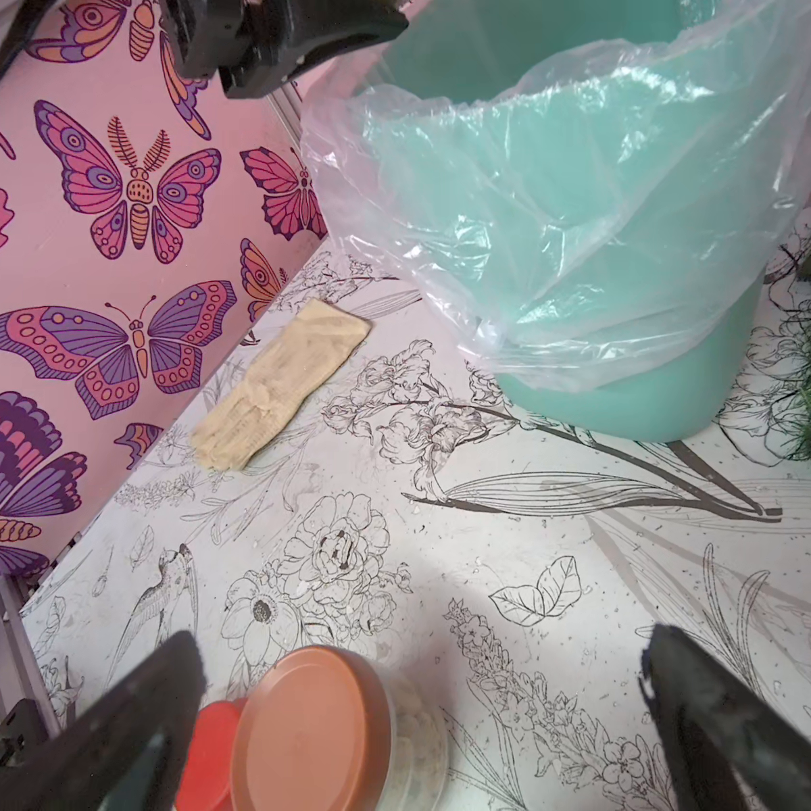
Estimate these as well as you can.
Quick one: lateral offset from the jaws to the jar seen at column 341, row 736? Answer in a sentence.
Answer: Seen from the wrist camera, the jar seen at column 341, row 736 is offset from the fingertips by 4.0 cm left.
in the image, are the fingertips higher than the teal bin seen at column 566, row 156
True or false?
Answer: False.
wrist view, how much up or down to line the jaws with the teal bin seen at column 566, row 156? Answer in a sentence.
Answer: To line the gripper up with the teal bin seen at column 566, row 156 in its own frame, it must move 8.7 cm up.
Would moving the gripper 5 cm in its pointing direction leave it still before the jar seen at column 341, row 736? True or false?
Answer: True
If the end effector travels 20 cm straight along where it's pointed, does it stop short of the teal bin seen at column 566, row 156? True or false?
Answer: False
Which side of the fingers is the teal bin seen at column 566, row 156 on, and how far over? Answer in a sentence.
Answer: The side-to-side move that centers the gripper on the teal bin seen at column 566, row 156 is 5.2 cm right.
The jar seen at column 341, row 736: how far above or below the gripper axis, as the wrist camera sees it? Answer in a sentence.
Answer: To bring the jaws onto the jar seen at column 341, row 736 vertically in the wrist view, the gripper should travel 14.5 cm down.
